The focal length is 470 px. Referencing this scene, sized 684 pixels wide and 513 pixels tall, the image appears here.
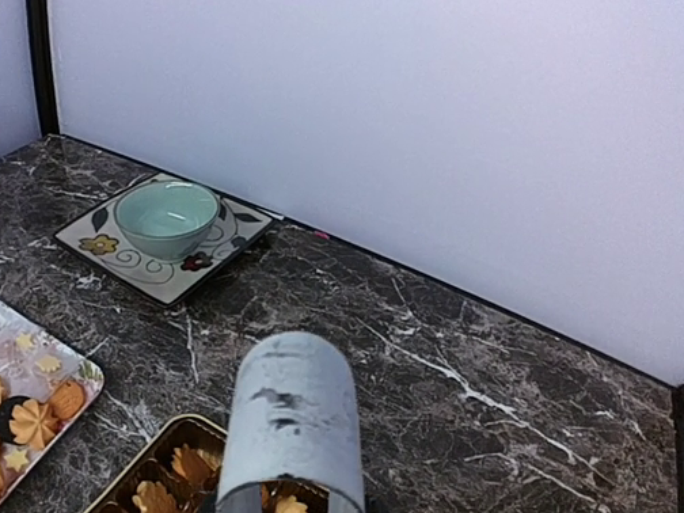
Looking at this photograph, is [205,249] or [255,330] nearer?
[255,330]

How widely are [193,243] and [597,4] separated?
0.49m

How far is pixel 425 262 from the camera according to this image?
1.998 feet

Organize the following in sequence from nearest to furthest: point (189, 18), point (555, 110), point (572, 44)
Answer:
point (572, 44)
point (555, 110)
point (189, 18)

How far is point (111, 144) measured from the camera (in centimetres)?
74.2

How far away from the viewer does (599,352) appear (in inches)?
21.76

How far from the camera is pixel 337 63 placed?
0.52 meters

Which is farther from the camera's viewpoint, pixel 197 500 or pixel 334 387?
pixel 197 500

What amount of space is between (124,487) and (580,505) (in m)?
0.40

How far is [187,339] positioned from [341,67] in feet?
1.16

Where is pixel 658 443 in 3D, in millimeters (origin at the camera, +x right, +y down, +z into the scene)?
(375, 207, 427)

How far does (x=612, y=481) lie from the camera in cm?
38.3

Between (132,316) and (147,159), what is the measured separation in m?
0.38

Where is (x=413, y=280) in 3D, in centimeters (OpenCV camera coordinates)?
(8.9, 2.9, 57.9)

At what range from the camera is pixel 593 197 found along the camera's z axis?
474 mm

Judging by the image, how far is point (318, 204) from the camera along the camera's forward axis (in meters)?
0.64

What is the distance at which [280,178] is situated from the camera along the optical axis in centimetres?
63.7

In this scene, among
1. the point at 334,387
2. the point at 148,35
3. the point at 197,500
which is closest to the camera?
the point at 334,387

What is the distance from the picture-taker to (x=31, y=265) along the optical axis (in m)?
0.47

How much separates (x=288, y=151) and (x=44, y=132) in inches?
21.81

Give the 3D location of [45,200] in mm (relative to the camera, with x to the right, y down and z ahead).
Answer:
(-429, -88, 579)

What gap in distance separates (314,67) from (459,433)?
0.44 metres

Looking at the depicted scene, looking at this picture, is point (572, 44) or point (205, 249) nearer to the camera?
point (572, 44)
